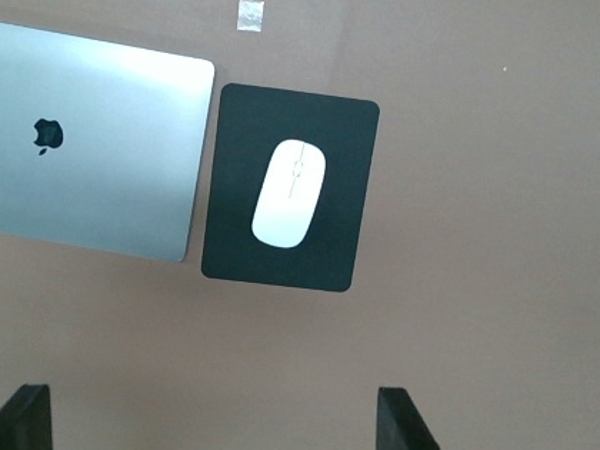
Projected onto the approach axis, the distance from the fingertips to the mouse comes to 0.420 meters.
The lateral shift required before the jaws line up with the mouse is 0.046 meters right.
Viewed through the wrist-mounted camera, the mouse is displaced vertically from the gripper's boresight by 0.006 meters up.
